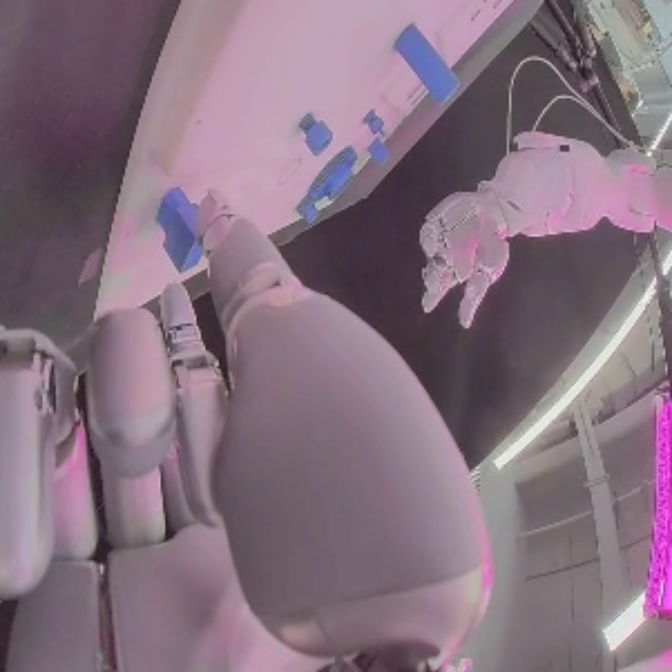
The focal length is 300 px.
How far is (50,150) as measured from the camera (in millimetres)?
53

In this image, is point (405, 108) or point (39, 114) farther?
point (405, 108)

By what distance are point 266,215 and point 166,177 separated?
0.511 ft

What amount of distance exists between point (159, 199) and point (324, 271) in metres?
0.979

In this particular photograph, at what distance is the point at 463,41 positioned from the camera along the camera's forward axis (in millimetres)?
262

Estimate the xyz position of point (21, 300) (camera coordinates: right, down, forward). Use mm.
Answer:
(-127, -12, 76)

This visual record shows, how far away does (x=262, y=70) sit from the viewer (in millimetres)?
81

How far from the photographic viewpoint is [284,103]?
10.8 cm

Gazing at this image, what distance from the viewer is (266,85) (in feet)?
0.293

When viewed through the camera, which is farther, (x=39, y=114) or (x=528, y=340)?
(x=528, y=340)

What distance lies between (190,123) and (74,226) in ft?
0.196

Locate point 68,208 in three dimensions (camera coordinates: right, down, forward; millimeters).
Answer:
(-93, -38, 74)

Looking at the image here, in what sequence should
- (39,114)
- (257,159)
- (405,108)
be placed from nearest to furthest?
(39,114) < (257,159) < (405,108)

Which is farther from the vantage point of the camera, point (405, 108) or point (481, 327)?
point (481, 327)

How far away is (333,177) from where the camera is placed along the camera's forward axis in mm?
282

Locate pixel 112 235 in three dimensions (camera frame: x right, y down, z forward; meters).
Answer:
(-0.095, -0.036, 0.103)

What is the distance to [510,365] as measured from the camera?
1173 millimetres

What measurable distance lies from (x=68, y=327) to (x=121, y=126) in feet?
0.349

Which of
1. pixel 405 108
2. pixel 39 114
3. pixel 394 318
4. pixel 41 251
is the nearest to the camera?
pixel 39 114

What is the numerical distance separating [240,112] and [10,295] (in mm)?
108

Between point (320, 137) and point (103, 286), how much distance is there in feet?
0.414

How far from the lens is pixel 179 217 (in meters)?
0.110

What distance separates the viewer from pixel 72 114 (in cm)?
5.2
